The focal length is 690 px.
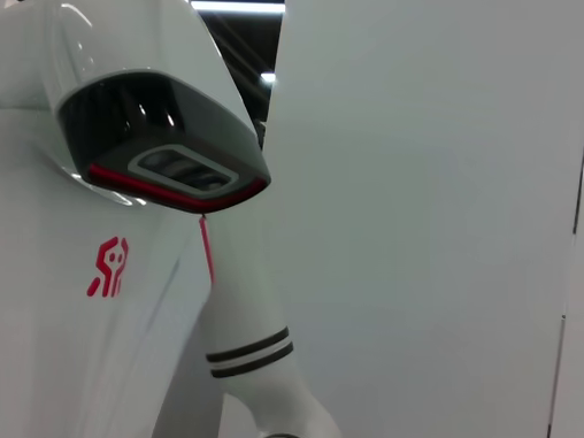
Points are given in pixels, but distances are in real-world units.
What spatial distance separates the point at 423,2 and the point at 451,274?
13.08 inches

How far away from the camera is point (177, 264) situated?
0.41 meters

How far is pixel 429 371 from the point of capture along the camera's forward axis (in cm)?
82.7

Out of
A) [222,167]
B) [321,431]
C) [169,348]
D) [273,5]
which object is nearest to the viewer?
[222,167]

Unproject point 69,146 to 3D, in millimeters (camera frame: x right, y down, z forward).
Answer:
(-85, -28, 264)

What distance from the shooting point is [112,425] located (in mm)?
370

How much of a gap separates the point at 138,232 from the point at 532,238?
58.4 centimetres

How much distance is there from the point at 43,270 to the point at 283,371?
283 millimetres

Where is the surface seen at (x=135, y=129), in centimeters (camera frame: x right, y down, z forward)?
(-5.9, -3.4, 25.9)

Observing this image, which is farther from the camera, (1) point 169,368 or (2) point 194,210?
(1) point 169,368

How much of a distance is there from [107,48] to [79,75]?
0.58 inches

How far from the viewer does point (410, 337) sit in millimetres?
834

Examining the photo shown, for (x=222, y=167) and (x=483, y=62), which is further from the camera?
(x=483, y=62)

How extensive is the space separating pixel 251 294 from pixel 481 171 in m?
0.41

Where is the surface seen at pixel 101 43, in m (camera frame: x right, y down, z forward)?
(-0.072, -0.066, 0.262)

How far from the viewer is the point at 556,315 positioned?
2.616 feet

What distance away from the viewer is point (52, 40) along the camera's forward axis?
0.26 metres

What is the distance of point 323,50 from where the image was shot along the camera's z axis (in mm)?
884

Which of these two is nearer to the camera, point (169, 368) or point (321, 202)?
point (169, 368)

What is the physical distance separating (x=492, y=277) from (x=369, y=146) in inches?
8.41

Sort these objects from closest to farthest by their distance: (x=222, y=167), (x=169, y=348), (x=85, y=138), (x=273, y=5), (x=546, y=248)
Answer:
(x=85, y=138) < (x=222, y=167) < (x=169, y=348) < (x=546, y=248) < (x=273, y=5)

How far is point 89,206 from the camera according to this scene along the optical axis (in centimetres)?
30.5

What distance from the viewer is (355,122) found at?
0.87 meters
